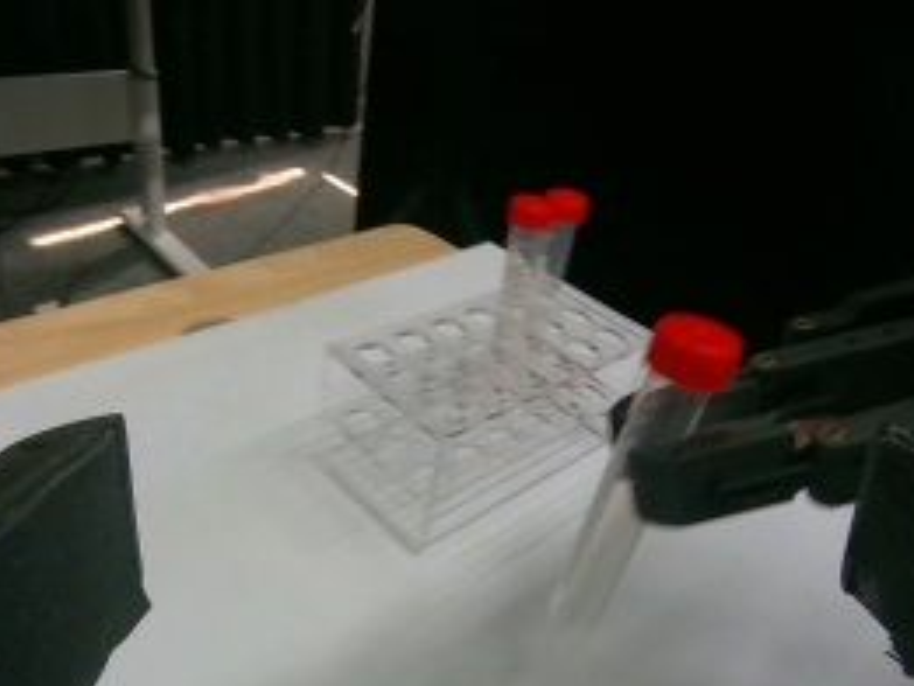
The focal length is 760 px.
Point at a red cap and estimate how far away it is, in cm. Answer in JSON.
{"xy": [695, 351], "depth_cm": 17.7}
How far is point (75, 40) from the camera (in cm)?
190.5
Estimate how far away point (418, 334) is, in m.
0.377
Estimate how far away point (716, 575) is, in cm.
37.1
